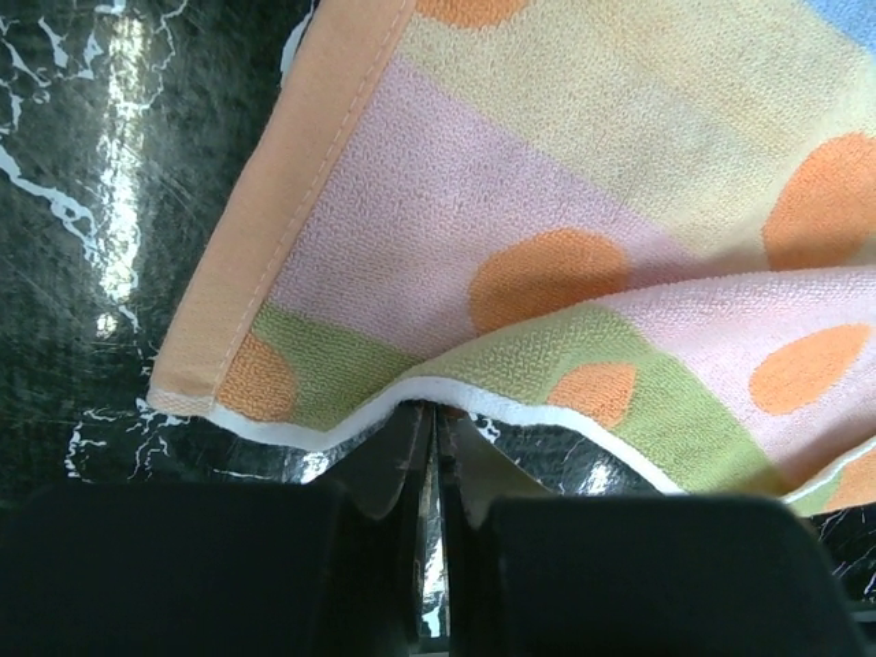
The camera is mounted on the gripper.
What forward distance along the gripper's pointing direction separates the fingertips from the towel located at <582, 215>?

Approx. 2.6 cm.

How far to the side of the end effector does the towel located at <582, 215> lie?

3.7 cm right.

